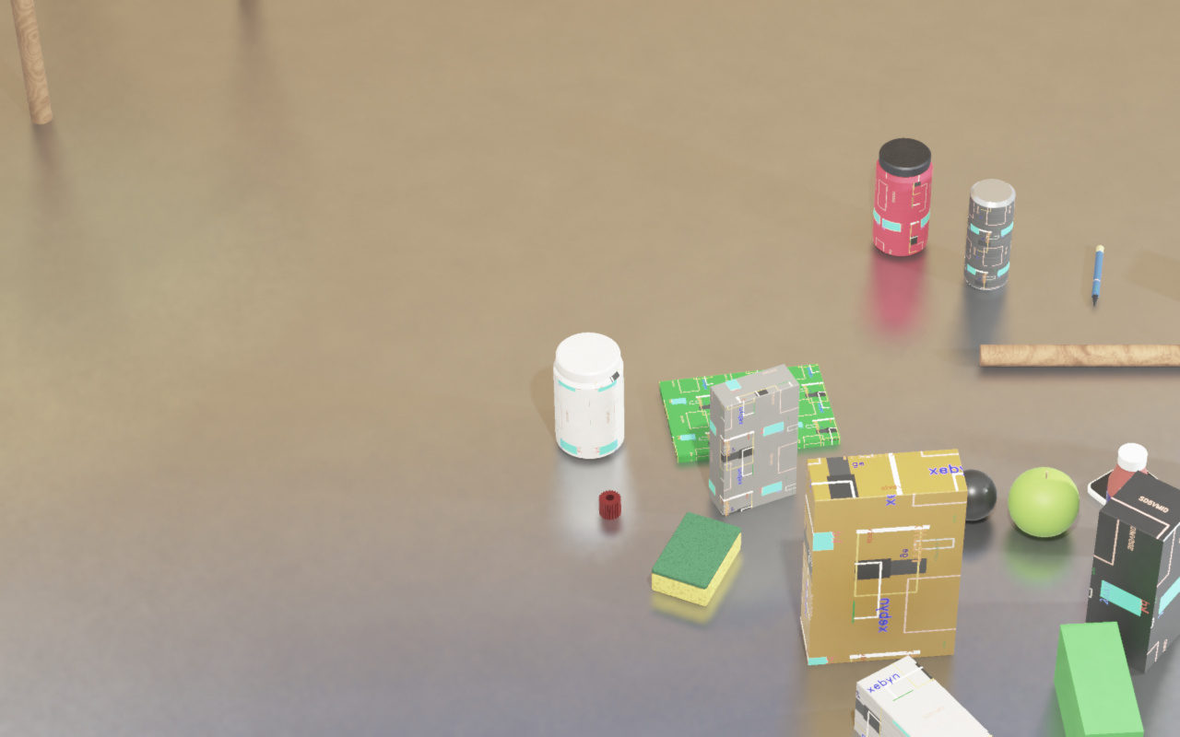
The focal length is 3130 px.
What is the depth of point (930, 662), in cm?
329.2
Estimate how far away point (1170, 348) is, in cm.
362.0
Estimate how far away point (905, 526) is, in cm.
316.6
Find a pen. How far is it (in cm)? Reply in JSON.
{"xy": [1097, 274], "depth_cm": 374.9}
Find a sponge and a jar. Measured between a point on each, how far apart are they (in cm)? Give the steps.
Sponge: at (696, 558), depth ≈ 336.9 cm
Jar: at (588, 395), depth ≈ 346.4 cm
Difference in the image plane ≈ 21.0 cm
Depth difference = 346.4 - 336.9 = 9.5 cm
Straight-line distance = √(difference in the image plane² + depth difference²) = √(21.0² + 9.5²) = 23.0 cm
